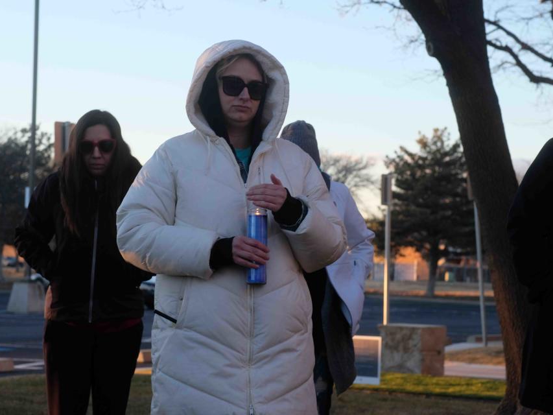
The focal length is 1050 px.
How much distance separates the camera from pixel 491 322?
3163 centimetres

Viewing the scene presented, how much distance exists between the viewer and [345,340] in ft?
15.6

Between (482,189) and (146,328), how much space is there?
44.2ft

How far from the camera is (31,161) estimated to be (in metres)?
24.6

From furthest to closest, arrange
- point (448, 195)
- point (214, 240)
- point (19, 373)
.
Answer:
point (448, 195) > point (19, 373) > point (214, 240)

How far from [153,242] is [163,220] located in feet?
0.38

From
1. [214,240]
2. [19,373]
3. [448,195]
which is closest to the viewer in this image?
[214,240]

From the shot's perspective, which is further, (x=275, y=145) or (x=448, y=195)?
(x=448, y=195)

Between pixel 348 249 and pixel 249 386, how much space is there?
6.53 feet

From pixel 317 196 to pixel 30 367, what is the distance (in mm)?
9477

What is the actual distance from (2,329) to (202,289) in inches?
661

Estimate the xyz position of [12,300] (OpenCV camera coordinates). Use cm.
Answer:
(-636, 224, 2529)

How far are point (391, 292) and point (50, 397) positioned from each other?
53.8 meters

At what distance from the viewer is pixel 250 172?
345 centimetres

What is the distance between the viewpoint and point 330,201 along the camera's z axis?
3.66 m

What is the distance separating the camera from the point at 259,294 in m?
3.27

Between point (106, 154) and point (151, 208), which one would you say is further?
point (106, 154)

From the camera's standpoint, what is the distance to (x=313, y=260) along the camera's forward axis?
3425mm

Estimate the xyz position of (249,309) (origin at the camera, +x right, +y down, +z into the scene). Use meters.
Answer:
(-0.08, 0.32, 3.26)

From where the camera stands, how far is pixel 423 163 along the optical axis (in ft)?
185

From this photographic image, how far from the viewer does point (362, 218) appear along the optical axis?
5224mm

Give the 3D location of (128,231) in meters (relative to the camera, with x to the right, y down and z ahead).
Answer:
(-0.48, 0.08, 3.38)
